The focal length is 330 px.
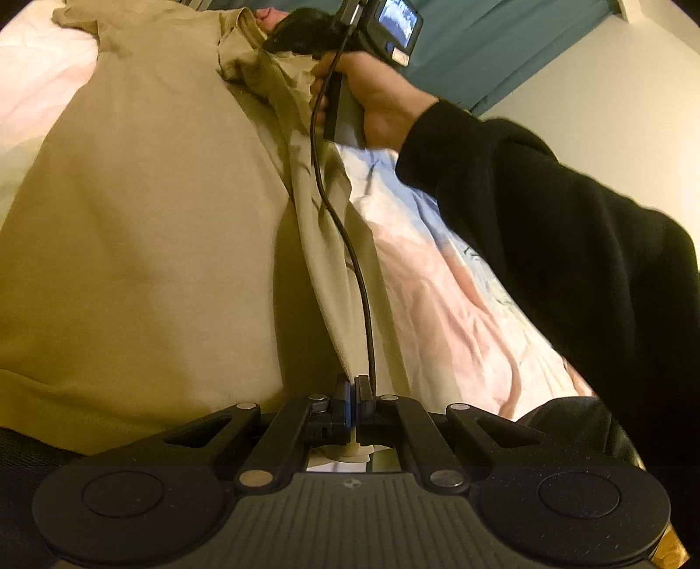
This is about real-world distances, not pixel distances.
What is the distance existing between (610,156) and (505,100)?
742 mm

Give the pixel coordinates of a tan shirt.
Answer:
[145, 228]

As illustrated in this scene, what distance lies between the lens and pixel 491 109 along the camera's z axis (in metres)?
1.637

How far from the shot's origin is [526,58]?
4.399 ft

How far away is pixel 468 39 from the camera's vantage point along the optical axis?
123.2 cm

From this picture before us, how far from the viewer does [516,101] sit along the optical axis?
4.956 feet

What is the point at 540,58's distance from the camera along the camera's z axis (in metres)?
1.303

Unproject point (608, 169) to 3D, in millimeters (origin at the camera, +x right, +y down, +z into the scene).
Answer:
(1340, -707, 1198)

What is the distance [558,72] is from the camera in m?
1.274

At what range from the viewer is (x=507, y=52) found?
4.285 feet

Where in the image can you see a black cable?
(345,236)

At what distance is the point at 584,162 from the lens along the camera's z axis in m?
1.294

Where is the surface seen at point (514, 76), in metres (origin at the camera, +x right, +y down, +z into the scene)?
(0.992, -1.398, 1.448)

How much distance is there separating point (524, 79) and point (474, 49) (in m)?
0.424

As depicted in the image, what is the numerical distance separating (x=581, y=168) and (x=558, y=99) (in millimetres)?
466
